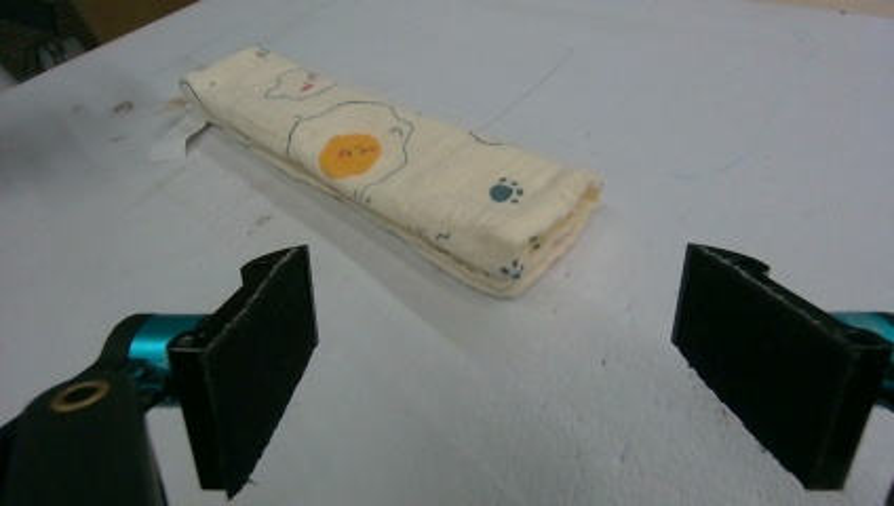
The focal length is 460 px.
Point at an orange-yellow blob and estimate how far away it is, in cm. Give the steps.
Position in the image: (353, 152)
Edge pixels: (318, 159), (379, 152)
Apparent size = √((379 - 318)² + (159 - 152)²) = 61 px
Real size ≈ 3.2 cm
Distance = focal length · real size / apparent size = 460 · 3.2 / 61 = 24.1 cm
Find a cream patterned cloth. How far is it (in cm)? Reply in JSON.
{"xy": [488, 207], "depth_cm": 18.4}
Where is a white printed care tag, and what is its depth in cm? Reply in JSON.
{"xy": [169, 150], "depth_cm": 31.7}
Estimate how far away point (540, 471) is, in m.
0.14
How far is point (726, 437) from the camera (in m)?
0.14
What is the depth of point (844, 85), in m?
0.25
